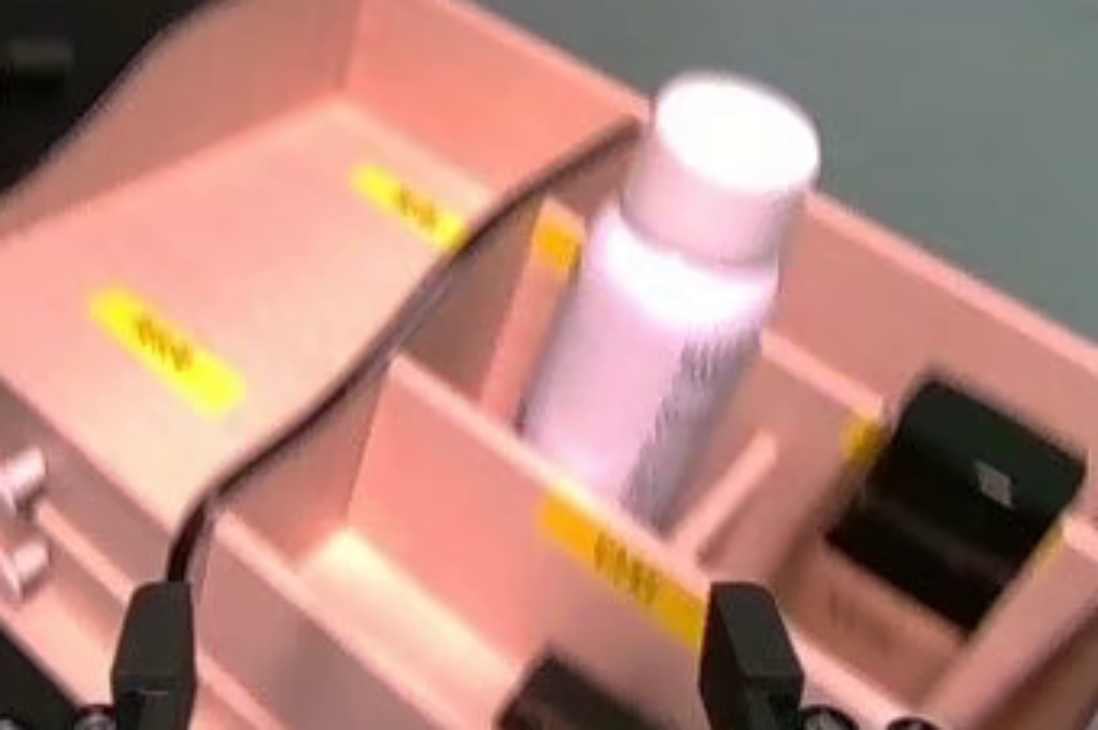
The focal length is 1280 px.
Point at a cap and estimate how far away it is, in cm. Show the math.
Position in the image: (728, 159)
Endpoints: (644, 139), (801, 200)
Apparent span = sqrt((801 - 644)^2 + (200 - 139)^2) = 168 px
Actual span: about 3.3 cm
Distance from the camera = focal length * actual span / apparent span = 1280 * 3.3 / 168 = 25.1 cm
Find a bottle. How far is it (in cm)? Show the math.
Position in the image: (653, 331)
Endpoints: (595, 489), (752, 82)
Apparent span = sqrt((752 - 595)^2 + (489 - 82)^2) = 436 px
Actual span: about 9.8 cm
Distance from the camera = focal length * actual span / apparent span = 1280 * 9.8 / 436 = 28.8 cm
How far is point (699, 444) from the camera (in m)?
0.29
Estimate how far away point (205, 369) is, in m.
0.32
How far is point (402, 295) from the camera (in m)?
0.36
